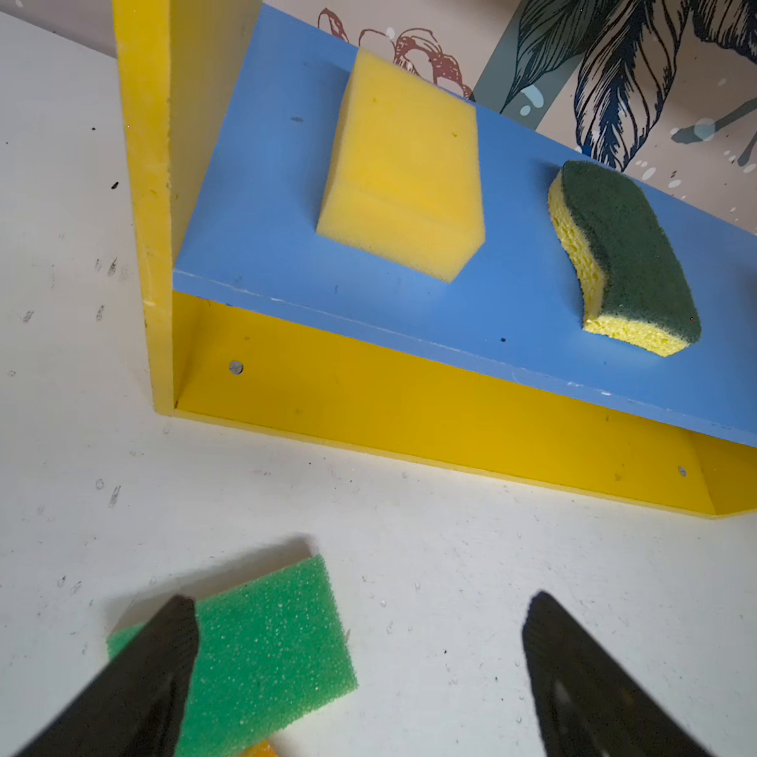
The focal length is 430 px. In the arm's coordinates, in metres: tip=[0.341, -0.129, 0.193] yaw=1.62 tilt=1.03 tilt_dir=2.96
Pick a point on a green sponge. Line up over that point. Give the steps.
Green sponge: at (272, 648)
Going straight down, the gripper lands at: (243, 624)
Offset right in the picture: about 0.016 m
Offset up in the picture: about -0.011 m
Picture right, in the arm's axes = (cos(yaw), sin(yaw)) = (cos(1.62), sin(1.62)) = (-0.049, 0.999)
Picture up, in the arm's axes = (-sin(yaw), cos(yaw)) = (-0.999, -0.049)
Move = offset right * picture right + offset up * picture up = 0.016 * (-0.049, 0.999) + (-0.011) * (-0.999, -0.049) = (0.010, 0.017) m
New position = tip + move = (0.341, -0.129) + (0.010, 0.017) = (0.351, -0.112) m
Distance to move = sqrt(0.010^2 + 0.017^2) = 0.01972 m
Lined up before the move (within 0.02 m)? 0.01972 < 0.02, so yes
